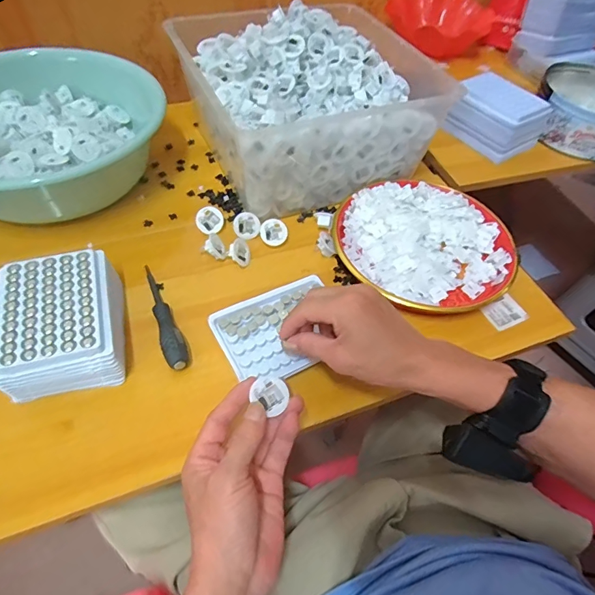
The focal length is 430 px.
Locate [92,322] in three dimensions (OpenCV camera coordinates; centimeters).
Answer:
(-18.1, 2.2, 38.3)

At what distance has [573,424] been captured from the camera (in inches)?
13.07

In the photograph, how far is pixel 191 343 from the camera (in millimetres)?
440

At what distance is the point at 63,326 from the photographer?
1.237 feet

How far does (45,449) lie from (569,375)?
1.050 metres

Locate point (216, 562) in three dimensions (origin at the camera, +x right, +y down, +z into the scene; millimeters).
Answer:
(-52, 171, 273)

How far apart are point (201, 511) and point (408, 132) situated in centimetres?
47.1

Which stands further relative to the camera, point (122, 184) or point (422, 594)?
point (122, 184)

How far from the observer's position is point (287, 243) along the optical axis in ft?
1.748

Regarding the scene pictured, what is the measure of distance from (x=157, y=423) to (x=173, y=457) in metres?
0.037

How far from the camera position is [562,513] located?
14.55 inches

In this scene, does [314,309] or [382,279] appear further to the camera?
[382,279]

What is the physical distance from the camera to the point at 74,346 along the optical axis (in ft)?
1.201

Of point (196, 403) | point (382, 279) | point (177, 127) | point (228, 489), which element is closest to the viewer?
point (228, 489)

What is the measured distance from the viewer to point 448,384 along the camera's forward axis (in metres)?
0.346

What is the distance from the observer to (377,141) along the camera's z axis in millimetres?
521

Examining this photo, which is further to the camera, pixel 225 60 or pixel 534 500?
pixel 225 60

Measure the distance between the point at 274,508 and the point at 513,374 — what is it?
0.219 meters

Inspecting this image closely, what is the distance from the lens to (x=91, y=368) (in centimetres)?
37.5

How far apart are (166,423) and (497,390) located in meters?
0.289

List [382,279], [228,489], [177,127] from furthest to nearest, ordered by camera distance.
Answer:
1. [177,127]
2. [382,279]
3. [228,489]

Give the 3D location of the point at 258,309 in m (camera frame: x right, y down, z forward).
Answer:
(-0.040, 0.012, 0.447)

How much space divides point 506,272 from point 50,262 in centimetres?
48.3
